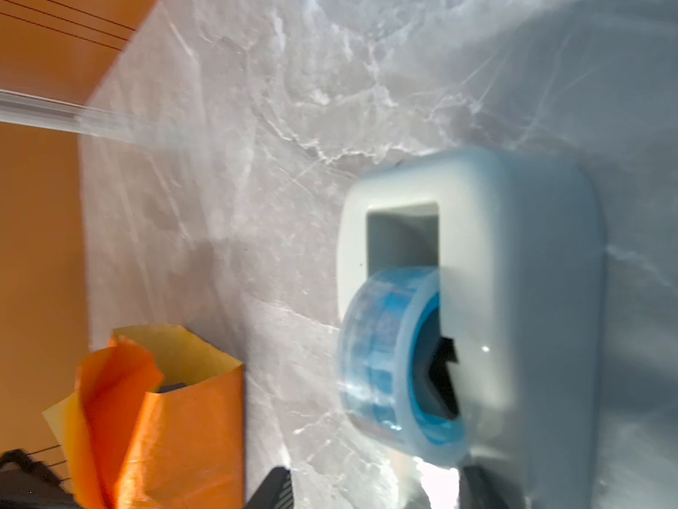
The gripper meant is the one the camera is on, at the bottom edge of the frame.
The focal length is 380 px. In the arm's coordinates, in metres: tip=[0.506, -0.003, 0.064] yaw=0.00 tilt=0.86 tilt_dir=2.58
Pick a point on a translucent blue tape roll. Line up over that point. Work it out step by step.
Translucent blue tape roll: at (391, 315)
Spot straight below the gripper: (424, 458)
Gap right in the picture ≈ 0.010 m (as if seen from straight overhead; perspective puts the point's pixel left of the landing spot)
Gap up in the picture ≈ 0.043 m
Picture right, in the arm's axes = (cos(yaw), sin(yaw)) = (cos(0.00), sin(0.00)) = (1.000, 0.000)
Picture up, in the arm's axes = (-sin(yaw), cos(yaw)) = (0.000, 1.000)
Move = gap right × picture right + gap up × picture up = 0.010 × (1.000, 0.000) + 0.043 × (0.000, 1.000) = (0.010, 0.043) m
Goal = tip + move = (0.506, -0.003) + (0.010, 0.043) = (0.516, 0.040) m
Distance to move = √(0.010² + 0.043²) = 0.044 m
Lined up before moving (within 0.02 m)? 0.044 ≥ 0.02, so no
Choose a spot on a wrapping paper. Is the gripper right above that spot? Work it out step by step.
Wrapping paper: at (153, 450)
Spot straight below the gripper: (424, 458)
Gap right in the picture ≈ -0.176 m
Gap up in the picture ≈ -0.051 m (as if seen from straight overhead; perspective puts the point's pixel above the landing spot)
Picture right, in the arm's axes = (cos(yaw), sin(yaw)) = (cos(0.00), sin(0.00)) = (1.000, 0.000)
Picture up, in the arm's axes = (-sin(yaw), cos(yaw)) = (0.000, 1.000)
Move = gap right × picture right + gap up × picture up = -0.176 × (1.000, 0.000) + (-0.051) × (0.000, 1.000) = (-0.176, -0.051) m
Goal = tip + move = (0.506, -0.003) + (-0.176, -0.051) = (0.330, -0.054) m
Distance to move = √((-0.176)² + (-0.051)²) = 0.183 m
Lined up (within 0.02 m)? 0.183 ≥ 0.02, so no
